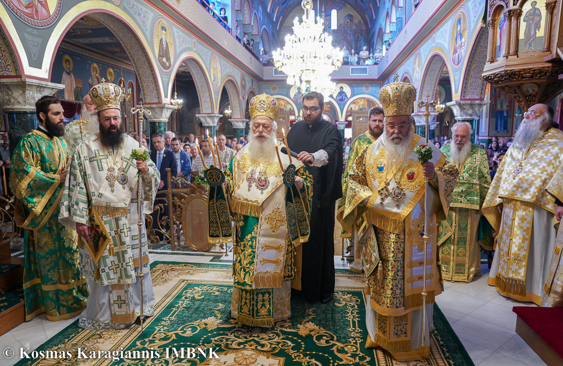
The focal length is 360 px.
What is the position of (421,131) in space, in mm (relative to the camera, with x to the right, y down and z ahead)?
(4743, -1749, 12211)

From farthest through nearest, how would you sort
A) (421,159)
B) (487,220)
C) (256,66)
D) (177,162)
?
(256,66)
(177,162)
(487,220)
(421,159)

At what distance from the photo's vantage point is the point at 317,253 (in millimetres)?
3645

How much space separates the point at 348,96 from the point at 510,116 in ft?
30.8

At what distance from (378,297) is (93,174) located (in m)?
2.53

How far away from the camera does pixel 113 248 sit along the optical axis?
119 inches

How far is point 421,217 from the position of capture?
2.66 meters

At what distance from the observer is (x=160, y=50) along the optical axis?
8.63 meters

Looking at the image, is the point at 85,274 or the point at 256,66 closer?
the point at 85,274

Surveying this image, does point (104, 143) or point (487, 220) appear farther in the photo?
point (487, 220)

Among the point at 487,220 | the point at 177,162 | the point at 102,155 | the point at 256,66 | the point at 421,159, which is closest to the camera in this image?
the point at 421,159

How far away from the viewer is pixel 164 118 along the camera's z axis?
886cm

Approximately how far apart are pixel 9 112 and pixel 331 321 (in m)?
4.57

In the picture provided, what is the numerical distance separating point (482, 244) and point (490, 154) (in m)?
4.45

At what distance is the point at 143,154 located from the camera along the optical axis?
120 inches

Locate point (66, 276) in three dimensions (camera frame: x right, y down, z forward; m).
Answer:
(-2.02, 0.89, 3.41)

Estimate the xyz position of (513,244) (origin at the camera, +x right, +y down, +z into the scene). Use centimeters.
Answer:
(242, 64, 376)

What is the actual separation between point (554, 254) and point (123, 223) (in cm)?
359

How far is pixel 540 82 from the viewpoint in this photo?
350cm

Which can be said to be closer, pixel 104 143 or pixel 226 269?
pixel 104 143

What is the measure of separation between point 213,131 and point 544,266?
11.0 meters

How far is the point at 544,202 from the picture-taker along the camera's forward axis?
3.59 m

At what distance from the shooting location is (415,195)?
2613 millimetres
